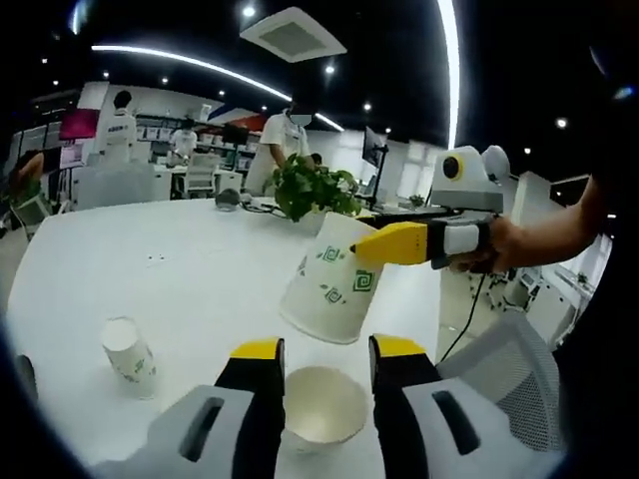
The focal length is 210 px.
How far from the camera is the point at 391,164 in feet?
17.84

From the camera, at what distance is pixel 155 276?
0.33 metres

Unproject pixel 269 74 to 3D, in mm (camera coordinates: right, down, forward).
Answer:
(-1116, -3333, 3202)

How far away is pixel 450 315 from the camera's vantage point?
6.321 feet

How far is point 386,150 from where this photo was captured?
212.1 cm

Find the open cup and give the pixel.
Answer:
(318, 407)

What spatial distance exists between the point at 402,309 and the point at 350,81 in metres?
4.24

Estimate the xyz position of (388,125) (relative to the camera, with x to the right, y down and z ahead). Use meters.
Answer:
(1.738, -3.055, 4.894)

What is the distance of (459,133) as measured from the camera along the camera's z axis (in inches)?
144.72

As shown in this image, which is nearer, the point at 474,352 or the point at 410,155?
the point at 474,352

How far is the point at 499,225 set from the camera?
0.15 meters

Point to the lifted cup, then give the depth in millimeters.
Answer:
[331,289], 129 millimeters

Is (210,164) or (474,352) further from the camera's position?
(210,164)

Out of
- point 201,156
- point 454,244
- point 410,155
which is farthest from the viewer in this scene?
point 410,155

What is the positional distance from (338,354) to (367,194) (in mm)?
2143

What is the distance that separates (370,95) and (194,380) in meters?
4.83

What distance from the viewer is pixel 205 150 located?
14.042ft

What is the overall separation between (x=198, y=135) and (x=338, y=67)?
3.65 metres

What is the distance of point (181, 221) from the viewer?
644 millimetres
